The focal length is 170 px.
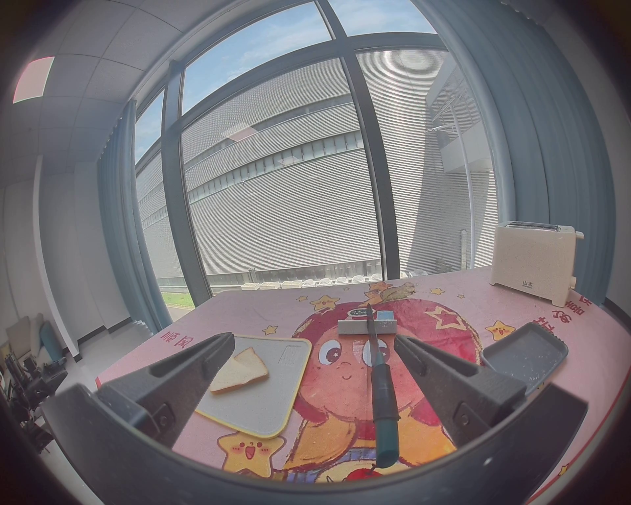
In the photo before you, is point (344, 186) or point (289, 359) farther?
point (344, 186)

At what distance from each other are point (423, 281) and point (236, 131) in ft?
4.300

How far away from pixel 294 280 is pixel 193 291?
84.2cm

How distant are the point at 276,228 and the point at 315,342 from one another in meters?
0.827

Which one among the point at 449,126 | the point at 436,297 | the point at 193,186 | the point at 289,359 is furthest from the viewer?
the point at 193,186

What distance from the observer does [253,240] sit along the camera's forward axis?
1109 millimetres

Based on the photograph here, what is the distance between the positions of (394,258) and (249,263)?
92.8cm

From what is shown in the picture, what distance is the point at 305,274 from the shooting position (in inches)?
42.15

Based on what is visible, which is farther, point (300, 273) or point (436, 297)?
point (300, 273)

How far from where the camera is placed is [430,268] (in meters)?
0.796

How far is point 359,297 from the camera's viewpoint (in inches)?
18.38

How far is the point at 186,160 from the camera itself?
1092 millimetres

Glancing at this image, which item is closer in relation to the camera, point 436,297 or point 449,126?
point 436,297

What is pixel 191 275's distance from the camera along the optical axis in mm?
1172

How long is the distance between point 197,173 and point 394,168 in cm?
136.4

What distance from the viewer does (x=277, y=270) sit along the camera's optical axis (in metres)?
1.118

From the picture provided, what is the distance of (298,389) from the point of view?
0.700ft

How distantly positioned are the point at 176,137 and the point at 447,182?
192.1cm

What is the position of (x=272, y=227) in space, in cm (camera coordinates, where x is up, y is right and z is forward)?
(14.7, -26.6, 104.5)

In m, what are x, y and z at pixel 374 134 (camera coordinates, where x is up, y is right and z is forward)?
(0.531, 0.268, 0.664)

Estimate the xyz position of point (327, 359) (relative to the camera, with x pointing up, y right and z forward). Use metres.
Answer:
(-0.190, 0.021, 0.271)

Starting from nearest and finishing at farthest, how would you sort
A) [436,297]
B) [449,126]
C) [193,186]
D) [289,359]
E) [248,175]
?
[289,359], [436,297], [449,126], [248,175], [193,186]

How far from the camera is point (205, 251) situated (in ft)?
4.145
